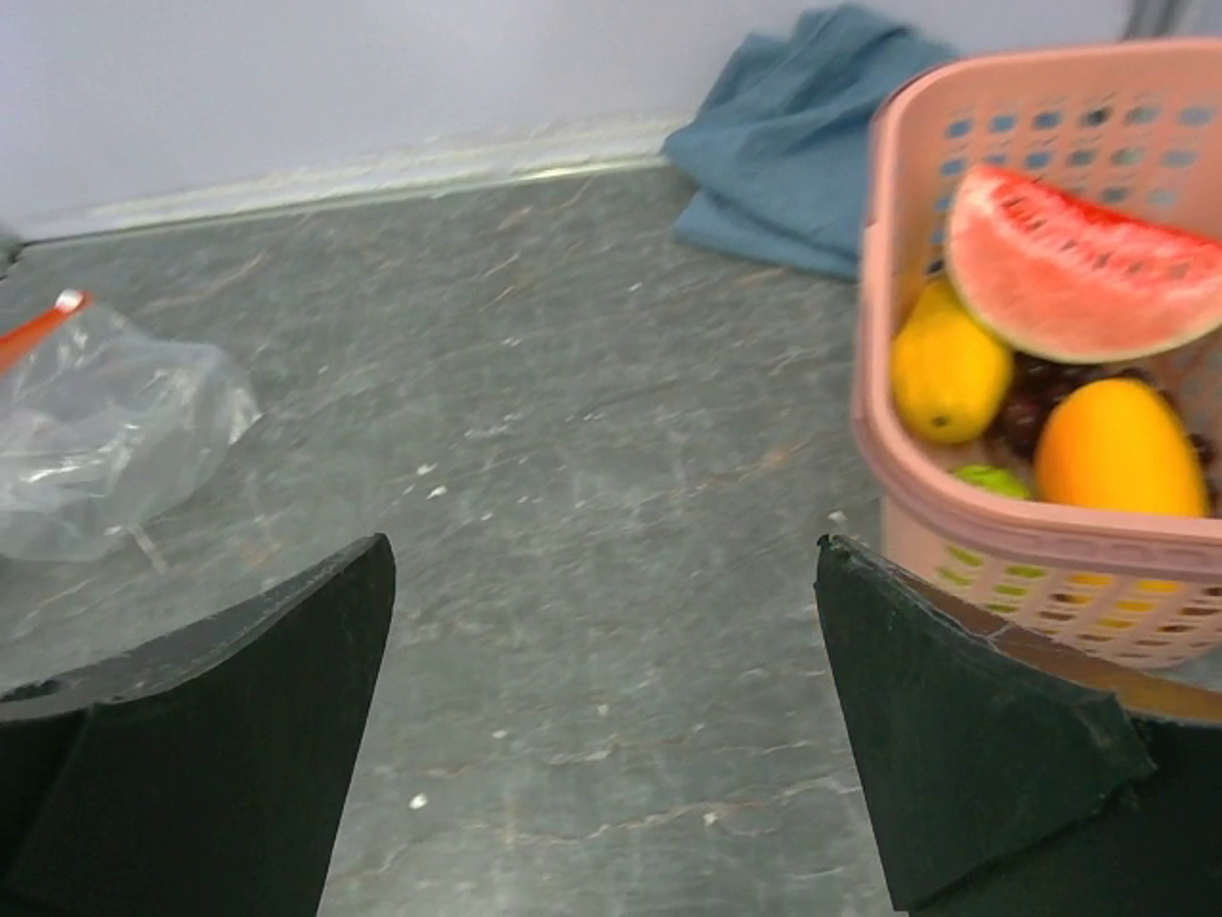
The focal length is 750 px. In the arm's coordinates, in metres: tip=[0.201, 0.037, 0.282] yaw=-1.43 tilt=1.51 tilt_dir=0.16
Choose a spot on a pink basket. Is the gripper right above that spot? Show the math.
Pink basket: at (1117, 123)
Going straight down, the gripper lands at: (729, 808)
Gap right in the image ~ 0.245 m
Gap up in the image ~ 0.298 m
Image right, in the arm's axes = (cos(yaw), sin(yaw)) = (cos(-1.43), sin(-1.43)) = (0.140, -0.990)
Image up, in the arm's axes = (-sin(yaw), cos(yaw)) = (0.990, 0.140)
Move = gap right * image right + gap up * image up = 0.245 * (0.140, -0.990) + 0.298 * (0.990, 0.140) = (0.329, -0.201) m
Target = tip + move = (0.201, 0.037) + (0.329, -0.201) = (0.530, -0.164) m
Length of the move = sqrt(0.329**2 + (-0.201)**2) = 0.386 m
Lined up (within 0.02 m)? 0.386 >= 0.02, so no
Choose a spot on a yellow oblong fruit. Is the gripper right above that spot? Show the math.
Yellow oblong fruit: at (1114, 449)
Going straight down, the gripper lands at: (729, 808)
Gap right in the image ~ 0.193 m
Gap up in the image ~ 0.123 m
Image right, in the arm's axes = (cos(yaw), sin(yaw)) = (cos(-1.43), sin(-1.43)) = (0.140, -0.990)
Image up, in the arm's axes = (-sin(yaw), cos(yaw)) = (0.990, 0.140)
Move = gap right * image right + gap up * image up = 0.193 * (0.140, -0.990) + 0.123 * (0.990, 0.140) = (0.149, -0.174) m
Target = tip + move = (0.201, 0.037) + (0.149, -0.174) = (0.350, -0.137) m
Length of the move = sqrt(0.149**2 + (-0.174)**2) = 0.229 m
Lined up (within 0.02 m)? 0.229 >= 0.02, so no
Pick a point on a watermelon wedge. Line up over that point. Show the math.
Watermelon wedge: at (1075, 281)
Going straight down, the gripper lands at: (729, 808)
Gap right in the image ~ 0.211 m
Gap up in the image ~ 0.227 m
Image right, in the arm's axes = (cos(yaw), sin(yaw)) = (cos(-1.43), sin(-1.43)) = (0.140, -0.990)
Image up, in the arm's axes = (-sin(yaw), cos(yaw)) = (0.990, 0.140)
Move = gap right * image right + gap up * image up = 0.211 * (0.140, -0.990) + 0.227 * (0.990, 0.140) = (0.254, -0.177) m
Target = tip + move = (0.201, 0.037) + (0.254, -0.177) = (0.455, -0.140) m
Length of the move = sqrt(0.254**2 + (-0.177)**2) = 0.310 m
Already lined up (within 0.02 m)? 0.310 >= 0.02, so no
